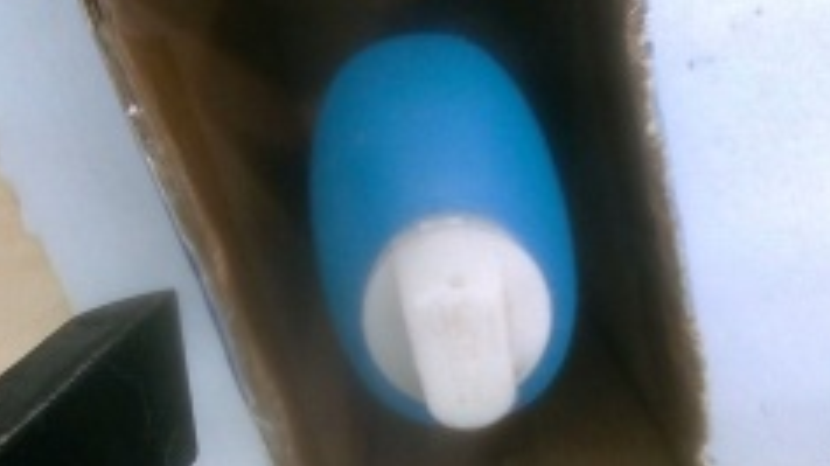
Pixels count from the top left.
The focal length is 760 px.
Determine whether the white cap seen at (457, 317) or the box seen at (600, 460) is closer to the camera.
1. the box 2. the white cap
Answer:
2. the white cap
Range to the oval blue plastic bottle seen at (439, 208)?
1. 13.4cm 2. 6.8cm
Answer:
1. 13.4cm
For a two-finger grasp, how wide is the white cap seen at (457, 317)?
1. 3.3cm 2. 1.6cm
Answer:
1. 3.3cm
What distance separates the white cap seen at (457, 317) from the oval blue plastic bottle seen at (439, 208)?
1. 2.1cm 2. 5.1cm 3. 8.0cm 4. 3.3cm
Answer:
1. 2.1cm
